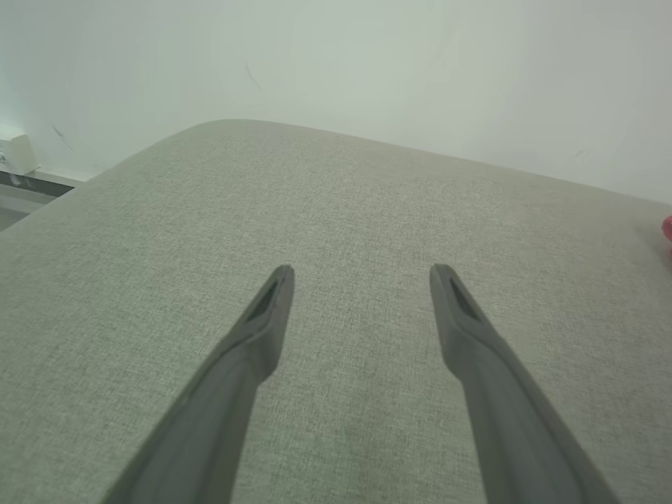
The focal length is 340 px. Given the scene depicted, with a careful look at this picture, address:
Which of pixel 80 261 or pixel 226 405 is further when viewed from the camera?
pixel 80 261

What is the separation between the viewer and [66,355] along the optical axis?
17.9cm

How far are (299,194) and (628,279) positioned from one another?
0.891 ft

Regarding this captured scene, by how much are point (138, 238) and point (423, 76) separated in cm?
49.0

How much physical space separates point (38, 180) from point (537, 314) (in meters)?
1.07

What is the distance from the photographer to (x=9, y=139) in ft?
2.52

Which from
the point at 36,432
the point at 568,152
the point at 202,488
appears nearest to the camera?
the point at 202,488

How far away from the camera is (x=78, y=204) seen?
29.2 cm

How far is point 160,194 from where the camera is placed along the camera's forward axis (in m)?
0.30

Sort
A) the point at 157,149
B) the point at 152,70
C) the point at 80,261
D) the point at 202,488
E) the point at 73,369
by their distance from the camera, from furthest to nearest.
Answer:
the point at 152,70
the point at 157,149
the point at 80,261
the point at 73,369
the point at 202,488

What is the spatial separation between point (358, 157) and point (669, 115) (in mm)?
515

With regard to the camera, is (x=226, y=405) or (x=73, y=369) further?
(x=73, y=369)

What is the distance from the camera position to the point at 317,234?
256 millimetres

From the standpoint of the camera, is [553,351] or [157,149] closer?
[553,351]

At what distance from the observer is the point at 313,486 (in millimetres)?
140

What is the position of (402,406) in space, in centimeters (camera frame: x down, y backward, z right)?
(7.8, -16.5, 3.3)

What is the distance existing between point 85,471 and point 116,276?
0.382 ft

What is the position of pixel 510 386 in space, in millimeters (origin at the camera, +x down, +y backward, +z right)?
(26, -63, 34)

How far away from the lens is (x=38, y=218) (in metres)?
0.27

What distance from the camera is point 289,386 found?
6.75 inches

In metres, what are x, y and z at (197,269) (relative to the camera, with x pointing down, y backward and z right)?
(0.012, -0.227, -0.091)

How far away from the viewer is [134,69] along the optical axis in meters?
0.65

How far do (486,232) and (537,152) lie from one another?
1.305ft
